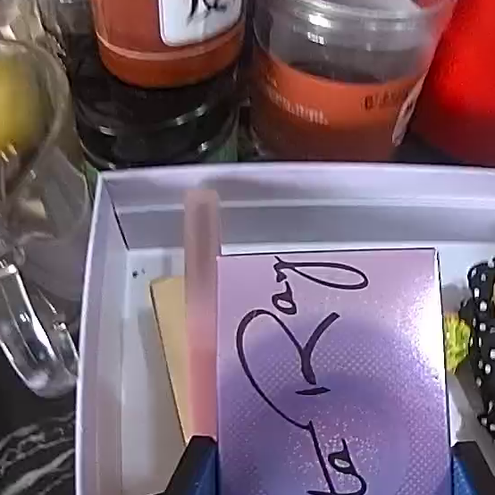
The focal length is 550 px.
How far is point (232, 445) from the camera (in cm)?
11.0
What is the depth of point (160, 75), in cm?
18.0
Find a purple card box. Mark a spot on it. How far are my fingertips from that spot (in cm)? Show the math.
Where the fingertips would meet: at (327, 450), depth ~ 13.1 cm
Purple card box: at (332, 423), depth ~ 11.1 cm
Forward = object depth - fingertip depth = 11.1 - 13.1 = -2.0 cm
Right of the fingertips ~ 0.1 cm
Down from the fingertips ~ -1.1 cm
Distance = sqrt(forward**2 + right**2 + down**2) = sqrt((-2.0)**2 + 0.1**2 + (-1.1)**2) = 2.3 cm
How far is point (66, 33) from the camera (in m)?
0.20
